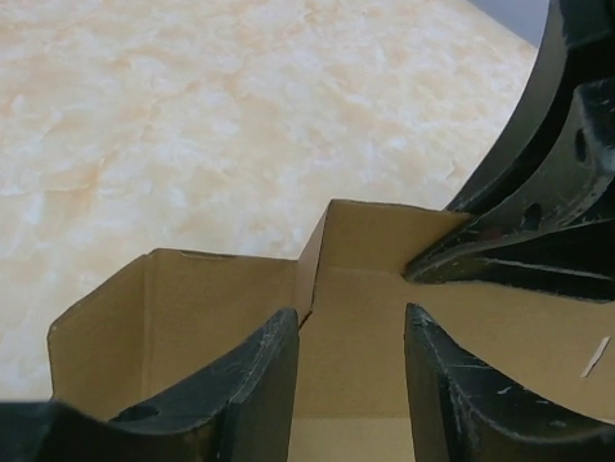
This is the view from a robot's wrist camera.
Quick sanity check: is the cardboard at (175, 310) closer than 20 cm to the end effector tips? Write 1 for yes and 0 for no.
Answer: 1
